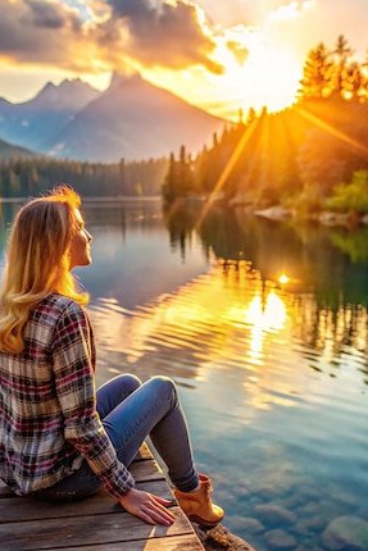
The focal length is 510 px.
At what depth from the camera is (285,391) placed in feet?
31.4

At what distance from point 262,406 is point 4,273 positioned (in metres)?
6.74

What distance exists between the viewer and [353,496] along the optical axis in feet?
20.1

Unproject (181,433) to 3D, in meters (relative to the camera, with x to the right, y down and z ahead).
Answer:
(-0.02, 1.14, 3.69)

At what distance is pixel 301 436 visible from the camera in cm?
773

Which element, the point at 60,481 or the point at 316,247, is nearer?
the point at 60,481

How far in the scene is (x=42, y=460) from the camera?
2.97 m

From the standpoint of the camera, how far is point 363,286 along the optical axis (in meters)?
19.5

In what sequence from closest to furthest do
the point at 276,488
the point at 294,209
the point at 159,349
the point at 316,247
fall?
1. the point at 276,488
2. the point at 159,349
3. the point at 316,247
4. the point at 294,209

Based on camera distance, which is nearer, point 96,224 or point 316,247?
point 316,247

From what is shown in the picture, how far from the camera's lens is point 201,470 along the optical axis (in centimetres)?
664

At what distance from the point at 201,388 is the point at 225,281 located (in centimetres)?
1211

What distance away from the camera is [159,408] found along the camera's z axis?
11.5 ft

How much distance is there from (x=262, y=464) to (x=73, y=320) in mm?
4919

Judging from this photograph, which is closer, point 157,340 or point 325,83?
point 157,340

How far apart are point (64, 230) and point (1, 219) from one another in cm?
6596

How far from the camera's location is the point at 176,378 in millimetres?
10184

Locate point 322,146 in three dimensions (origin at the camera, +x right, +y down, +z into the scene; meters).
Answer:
(15.98, -14.89, 59.70)

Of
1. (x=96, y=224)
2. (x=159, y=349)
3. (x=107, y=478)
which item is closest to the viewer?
(x=107, y=478)

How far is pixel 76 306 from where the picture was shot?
282cm

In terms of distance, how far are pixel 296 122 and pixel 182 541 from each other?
7343 cm

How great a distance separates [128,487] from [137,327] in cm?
1124

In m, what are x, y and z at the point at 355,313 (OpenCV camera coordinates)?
(5.12, 1.13, 15.45)
